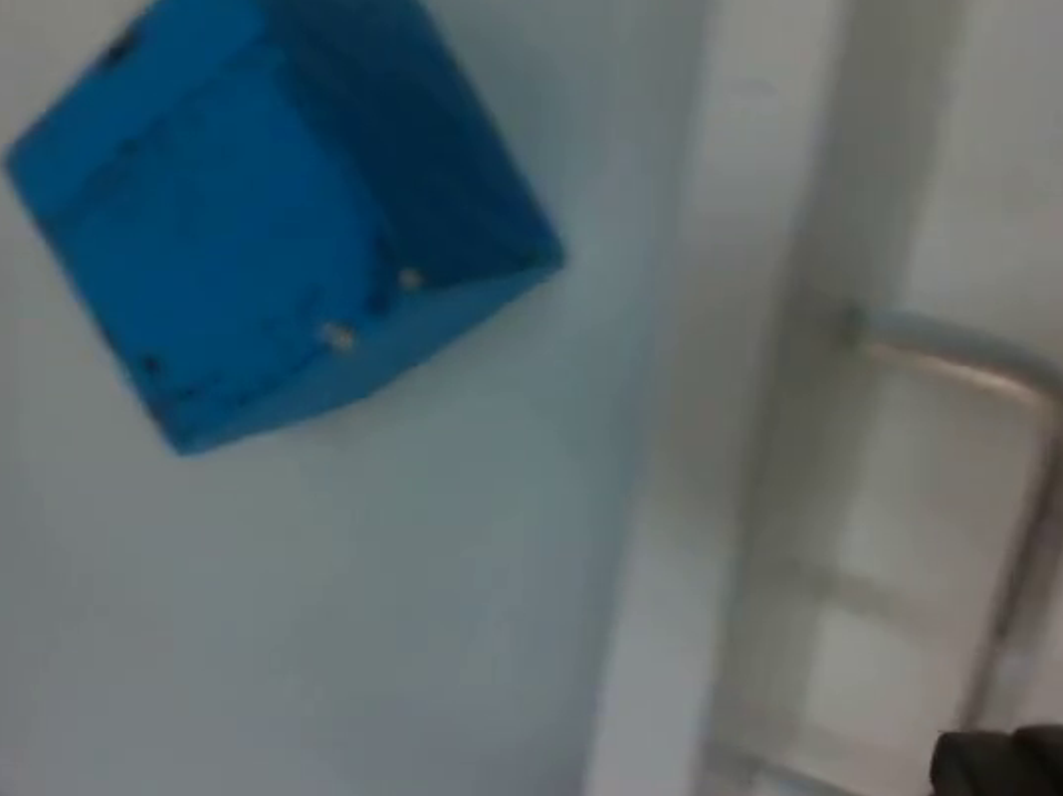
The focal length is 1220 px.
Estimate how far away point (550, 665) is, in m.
0.222
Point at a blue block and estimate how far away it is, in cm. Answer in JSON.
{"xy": [267, 205], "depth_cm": 15.8}
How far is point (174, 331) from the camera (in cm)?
17.0
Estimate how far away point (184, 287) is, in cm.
16.7
